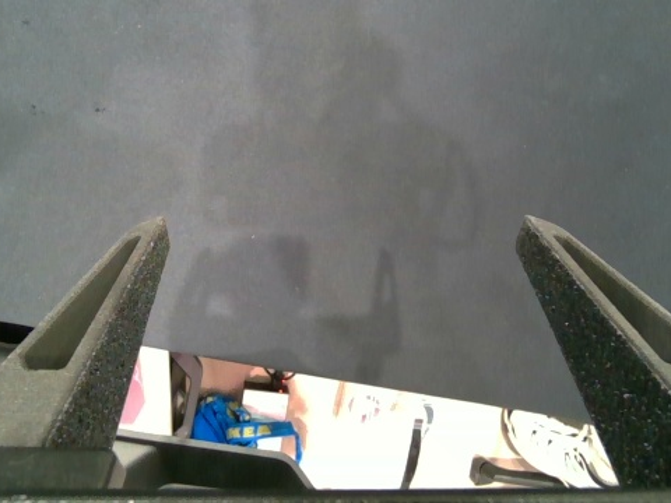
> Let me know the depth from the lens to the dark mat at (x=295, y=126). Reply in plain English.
Roughly 10.1 in from the viewpoint.
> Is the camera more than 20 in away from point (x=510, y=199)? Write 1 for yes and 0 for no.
0
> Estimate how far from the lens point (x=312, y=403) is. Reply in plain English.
Roughly 40.0 in from the viewpoint.
